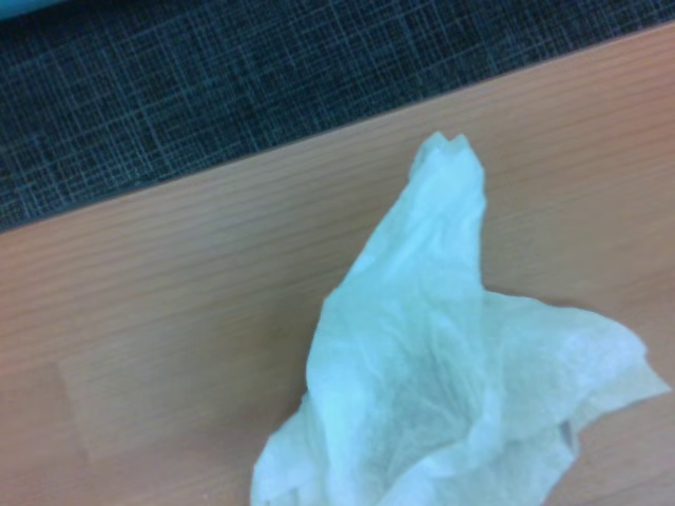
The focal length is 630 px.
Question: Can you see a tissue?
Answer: yep

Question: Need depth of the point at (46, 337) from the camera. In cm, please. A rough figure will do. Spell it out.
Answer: twenty centimetres

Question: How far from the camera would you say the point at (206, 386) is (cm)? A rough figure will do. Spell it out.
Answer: twenty centimetres

